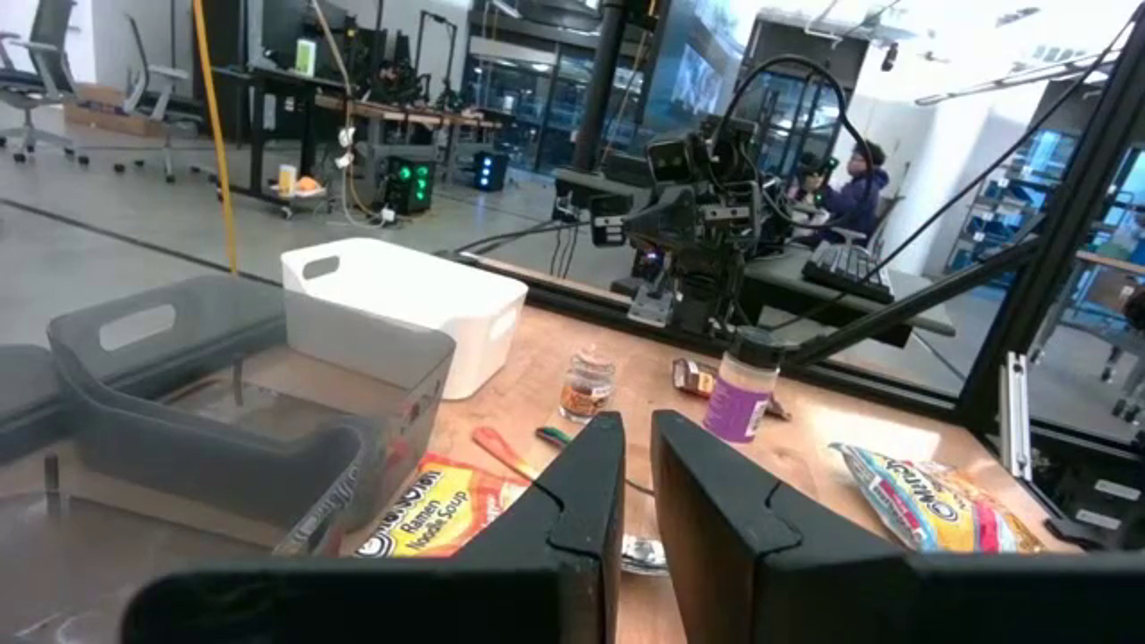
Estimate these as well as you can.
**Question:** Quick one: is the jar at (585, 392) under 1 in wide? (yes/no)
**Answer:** No.

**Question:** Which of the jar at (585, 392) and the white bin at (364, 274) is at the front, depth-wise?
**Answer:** The jar is closer to the camera.

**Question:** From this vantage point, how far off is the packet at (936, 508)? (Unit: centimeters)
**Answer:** Approximately 41.3 cm.

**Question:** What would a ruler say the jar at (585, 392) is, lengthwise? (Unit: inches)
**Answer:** It measures roughly 2.5 in.

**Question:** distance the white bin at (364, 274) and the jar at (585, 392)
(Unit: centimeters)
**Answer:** Around 27.5 cm, point to point.

